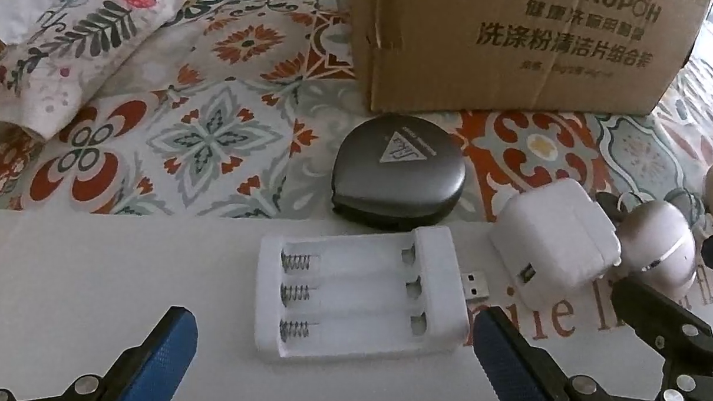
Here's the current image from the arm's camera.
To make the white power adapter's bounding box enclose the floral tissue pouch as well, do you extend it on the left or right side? Left
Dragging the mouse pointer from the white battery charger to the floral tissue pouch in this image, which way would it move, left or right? Left
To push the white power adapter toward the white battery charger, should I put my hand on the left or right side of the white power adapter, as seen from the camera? Right
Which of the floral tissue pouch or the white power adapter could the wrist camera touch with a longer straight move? The floral tissue pouch
